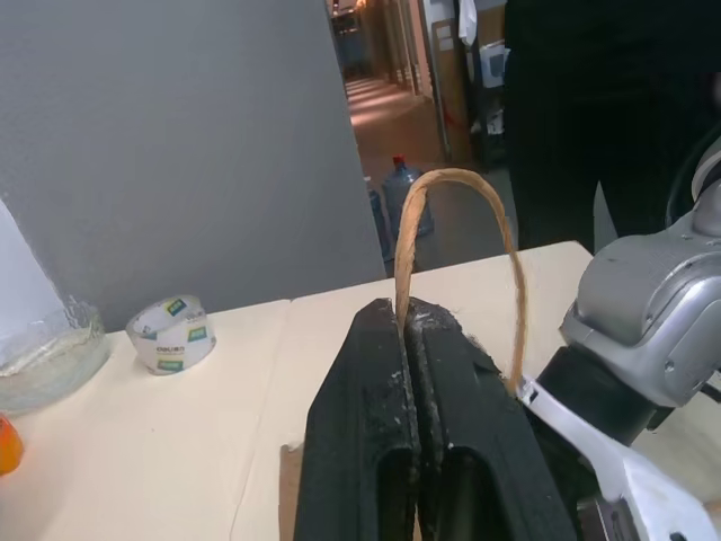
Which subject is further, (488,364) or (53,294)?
(53,294)

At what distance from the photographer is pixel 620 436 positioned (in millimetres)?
190

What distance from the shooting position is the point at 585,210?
2.853 ft

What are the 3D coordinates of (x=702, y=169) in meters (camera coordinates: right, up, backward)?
(0.197, 0.058, -0.251)

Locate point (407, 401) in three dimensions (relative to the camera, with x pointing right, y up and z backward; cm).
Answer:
(0.7, -1.8, -6.2)

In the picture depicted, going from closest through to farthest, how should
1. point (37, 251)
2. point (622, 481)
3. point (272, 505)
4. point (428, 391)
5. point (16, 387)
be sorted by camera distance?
point (428, 391), point (622, 481), point (272, 505), point (16, 387), point (37, 251)

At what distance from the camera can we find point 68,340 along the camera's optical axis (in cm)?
58.1

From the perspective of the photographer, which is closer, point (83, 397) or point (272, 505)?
point (272, 505)

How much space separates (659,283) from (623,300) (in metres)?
0.015

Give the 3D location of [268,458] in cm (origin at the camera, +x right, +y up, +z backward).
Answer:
(-7.6, -15.8, -37.3)

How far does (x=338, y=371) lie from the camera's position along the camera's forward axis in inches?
2.74

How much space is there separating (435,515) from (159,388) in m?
0.509

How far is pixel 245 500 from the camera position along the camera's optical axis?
1.117ft

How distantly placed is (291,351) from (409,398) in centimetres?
46.1

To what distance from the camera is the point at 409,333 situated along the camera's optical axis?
0.255 feet

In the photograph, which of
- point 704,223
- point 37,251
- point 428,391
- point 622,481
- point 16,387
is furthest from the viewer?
point 37,251

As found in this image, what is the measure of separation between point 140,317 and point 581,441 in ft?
1.689

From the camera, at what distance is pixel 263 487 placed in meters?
0.348

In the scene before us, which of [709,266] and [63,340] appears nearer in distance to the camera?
[709,266]

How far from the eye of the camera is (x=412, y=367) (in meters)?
0.071

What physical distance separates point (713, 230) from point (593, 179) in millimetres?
735

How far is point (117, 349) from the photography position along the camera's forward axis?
1.956ft

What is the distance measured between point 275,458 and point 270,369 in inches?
5.06
